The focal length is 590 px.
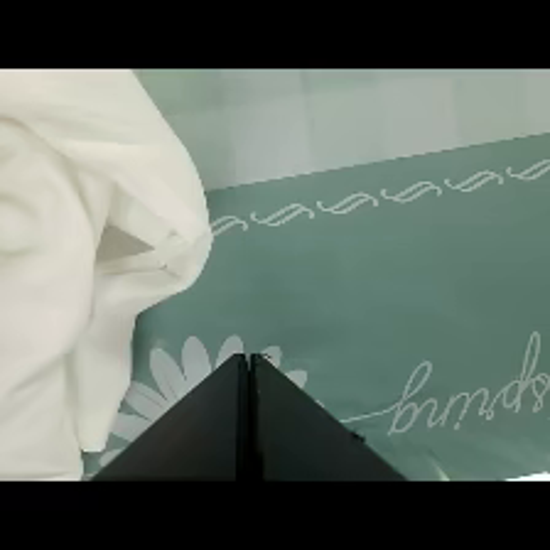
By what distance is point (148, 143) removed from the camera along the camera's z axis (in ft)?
0.951

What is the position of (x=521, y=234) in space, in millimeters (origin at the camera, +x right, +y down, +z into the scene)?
(145, -27, 322)

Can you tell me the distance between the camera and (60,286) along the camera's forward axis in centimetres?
29.3

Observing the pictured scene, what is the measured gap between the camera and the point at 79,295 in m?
0.294

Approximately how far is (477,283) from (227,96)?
0.546 feet

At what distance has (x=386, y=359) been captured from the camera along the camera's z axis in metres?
0.319

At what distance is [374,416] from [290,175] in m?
0.137

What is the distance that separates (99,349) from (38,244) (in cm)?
6.0

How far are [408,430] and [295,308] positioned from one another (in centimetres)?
9.4

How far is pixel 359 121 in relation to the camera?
305mm

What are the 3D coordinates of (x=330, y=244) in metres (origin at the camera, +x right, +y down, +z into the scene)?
(0.039, -0.021, 0.310)

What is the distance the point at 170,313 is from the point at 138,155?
8.0 cm

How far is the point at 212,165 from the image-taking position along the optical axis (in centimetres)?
29.8

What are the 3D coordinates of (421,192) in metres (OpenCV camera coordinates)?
(0.087, -0.049, 0.313)

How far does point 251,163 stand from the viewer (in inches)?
11.81

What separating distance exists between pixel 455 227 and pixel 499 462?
13.6cm

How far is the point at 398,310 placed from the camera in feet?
1.042

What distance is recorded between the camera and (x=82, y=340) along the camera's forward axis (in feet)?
0.972
